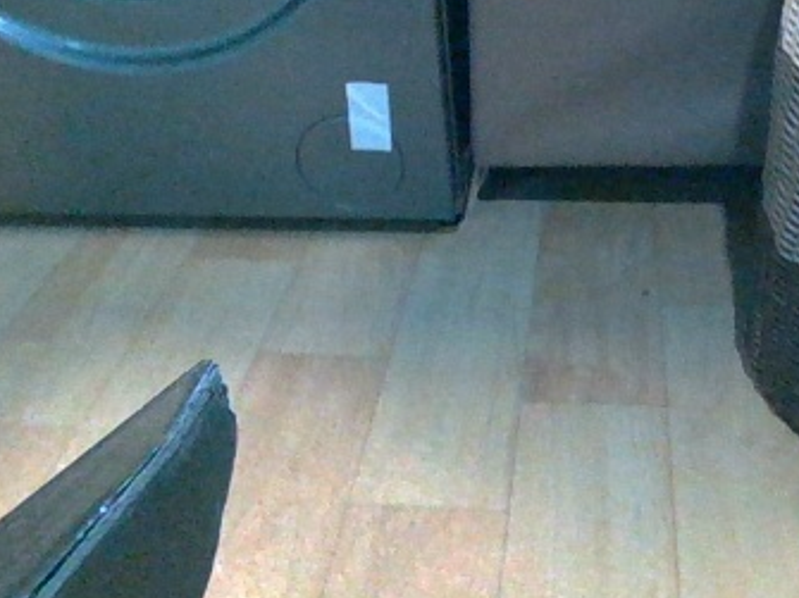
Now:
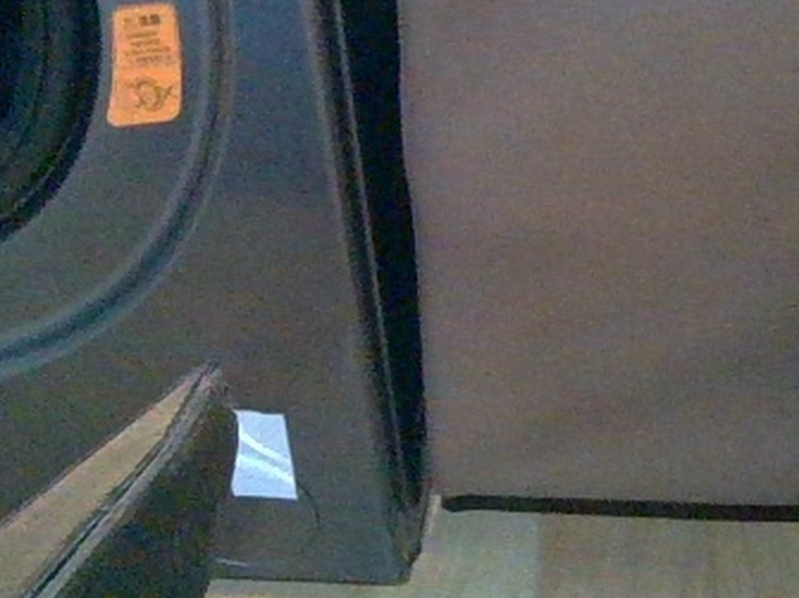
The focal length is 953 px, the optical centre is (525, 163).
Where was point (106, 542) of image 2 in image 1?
on the gripper
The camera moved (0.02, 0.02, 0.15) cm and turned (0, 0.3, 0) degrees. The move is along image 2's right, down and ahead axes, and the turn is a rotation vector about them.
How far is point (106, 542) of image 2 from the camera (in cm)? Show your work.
Match in image 1: it moves with the camera, so can't triangulate
Depth by eye ≈ 7.4 cm
